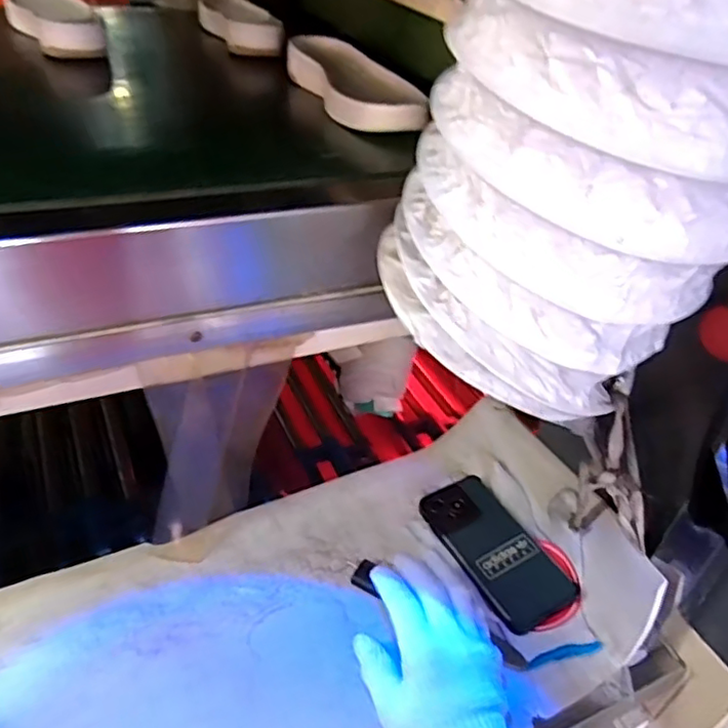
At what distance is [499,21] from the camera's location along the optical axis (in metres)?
0.314

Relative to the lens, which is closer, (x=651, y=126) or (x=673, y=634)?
(x=651, y=126)

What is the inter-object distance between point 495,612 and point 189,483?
308mm

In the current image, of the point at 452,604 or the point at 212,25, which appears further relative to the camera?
the point at 212,25

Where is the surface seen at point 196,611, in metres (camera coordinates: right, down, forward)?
(-0.150, 0.221, 0.564)

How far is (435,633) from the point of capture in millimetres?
479

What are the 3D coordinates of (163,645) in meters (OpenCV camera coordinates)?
(-0.170, 0.239, 0.537)

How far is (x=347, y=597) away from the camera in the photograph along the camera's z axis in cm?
59.3

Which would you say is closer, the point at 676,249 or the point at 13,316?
the point at 676,249

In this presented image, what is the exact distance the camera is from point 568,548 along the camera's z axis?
0.621 metres

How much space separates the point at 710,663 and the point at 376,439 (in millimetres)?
563

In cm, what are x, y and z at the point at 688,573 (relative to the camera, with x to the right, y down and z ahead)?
(28.1, 18.2, 54.7)

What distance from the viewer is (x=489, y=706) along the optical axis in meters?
0.463

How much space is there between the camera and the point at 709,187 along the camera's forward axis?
0.302 m

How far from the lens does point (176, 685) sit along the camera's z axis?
515 mm

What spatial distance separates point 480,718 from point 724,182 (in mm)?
387

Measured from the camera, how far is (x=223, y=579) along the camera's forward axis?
23.28 inches

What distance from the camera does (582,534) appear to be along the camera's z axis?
62.2 centimetres

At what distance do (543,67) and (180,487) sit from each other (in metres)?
0.467

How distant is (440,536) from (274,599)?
0.174 m

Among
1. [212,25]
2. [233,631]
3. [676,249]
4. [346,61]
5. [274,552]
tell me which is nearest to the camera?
[676,249]

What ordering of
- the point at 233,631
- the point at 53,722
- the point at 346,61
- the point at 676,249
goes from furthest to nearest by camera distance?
the point at 346,61 > the point at 233,631 > the point at 53,722 > the point at 676,249

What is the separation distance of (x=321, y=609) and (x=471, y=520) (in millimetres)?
177
